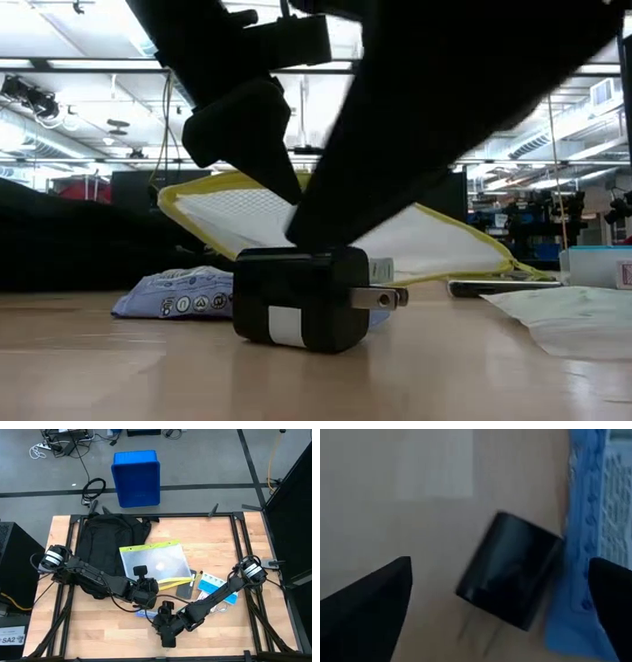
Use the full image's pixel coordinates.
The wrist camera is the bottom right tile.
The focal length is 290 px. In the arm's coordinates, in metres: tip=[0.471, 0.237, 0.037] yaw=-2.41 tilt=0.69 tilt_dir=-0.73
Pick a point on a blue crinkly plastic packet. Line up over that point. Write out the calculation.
Blue crinkly plastic packet: pixel (600, 509)
Where the gripper would land: (503, 568)
Offset right in the picture ~ 0.043 m
Offset up in the picture ~ 0.027 m
Picture right, in the arm's axes = (cos(yaw), sin(yaw)) = (cos(-2.41), sin(-2.41)) = (-0.744, -0.668)
Picture up, in the arm's axes = (-sin(yaw), cos(yaw)) = (0.668, -0.744)
Move = offset right * picture right + offset up * picture up = 0.043 * (-0.744, -0.668) + 0.027 * (0.668, -0.744) = (-0.014, -0.049) m
New position = tip + move = (0.471, 0.237) + (-0.014, -0.049) = (0.457, 0.188) m
Distance to move = sqrt((-0.014)**2 + (-0.049)**2) = 0.051 m
Lined up before moving (within 0.02 m)? 0.051 >= 0.02, so no
